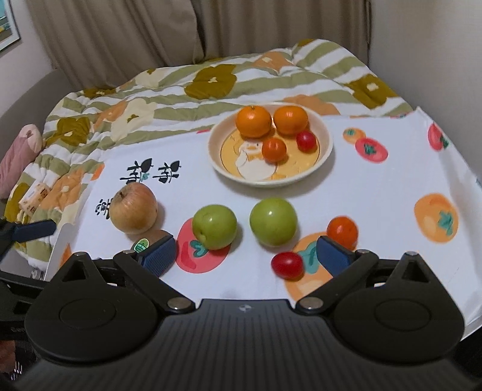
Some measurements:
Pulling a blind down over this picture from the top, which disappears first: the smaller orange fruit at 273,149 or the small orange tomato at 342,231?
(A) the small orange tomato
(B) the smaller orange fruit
(B)
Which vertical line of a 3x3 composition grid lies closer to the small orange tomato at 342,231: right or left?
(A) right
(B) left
(A)
